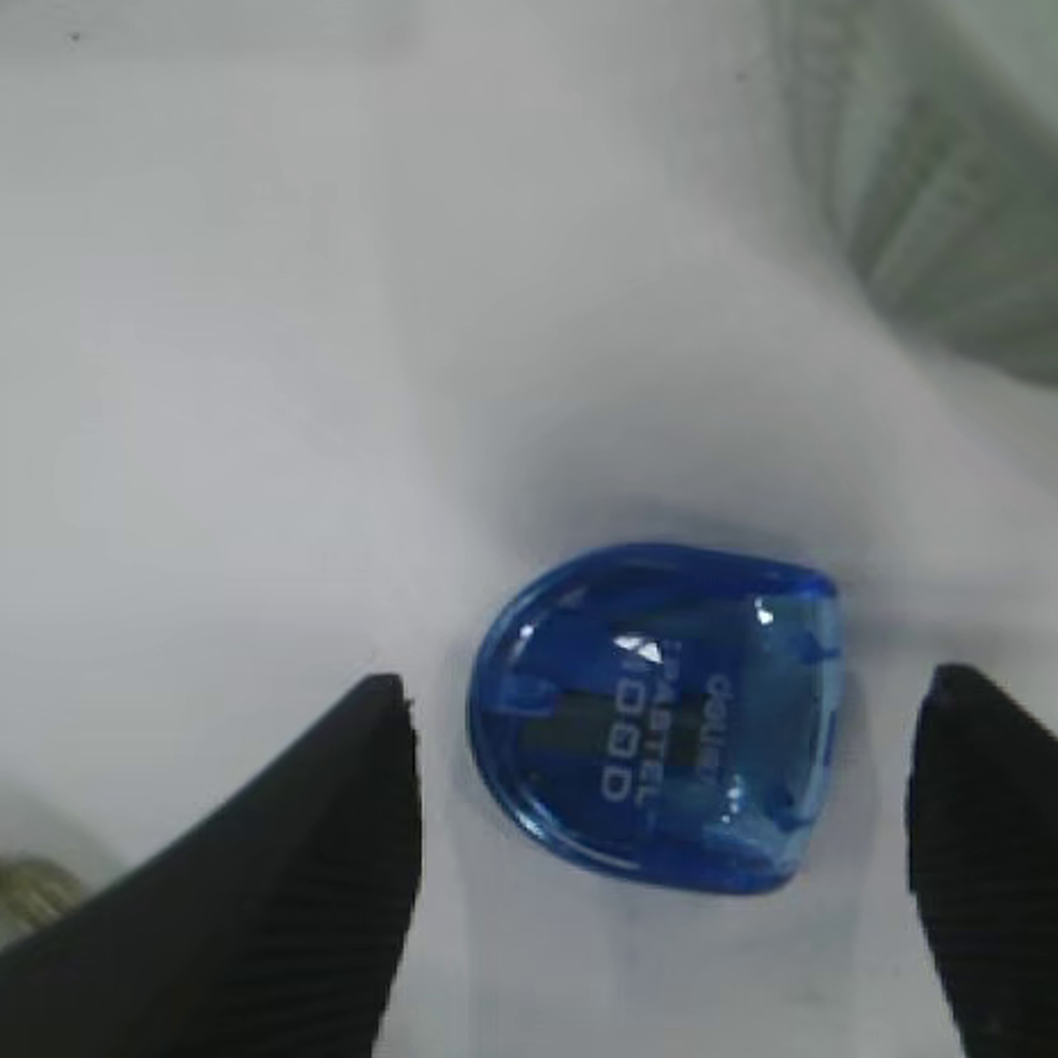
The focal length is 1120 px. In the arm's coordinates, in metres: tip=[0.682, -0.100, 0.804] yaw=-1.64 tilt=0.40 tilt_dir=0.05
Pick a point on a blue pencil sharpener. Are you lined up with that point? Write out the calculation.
Blue pencil sharpener: at (664, 719)
Spot straight below the gripper: (657, 702)
Gap right in the image ≈ 0.001 m
Gap up in the image ≈ -0.002 m
Image right, in the arm's axes = (cos(yaw), sin(yaw)) = (cos(-1.64), sin(-1.64)) = (-0.069, -0.998)
Image up, in the arm's axes = (-sin(yaw), cos(yaw)) = (0.998, -0.069)
Move = gap right × image right + gap up × image up = 0.001 × (-0.069, -0.998) + (-0.002) × (0.998, -0.069) = (-0.002, -0.001) m
Goal = tip + move = (0.682, -0.100) + (-0.002, -0.001) = (0.680, -0.101) m
Length of the move = √((-0.002)² + (-0.001)²) = 0.002 m
Lined up (within 0.02 m)? 0.002 < 0.02, so yes
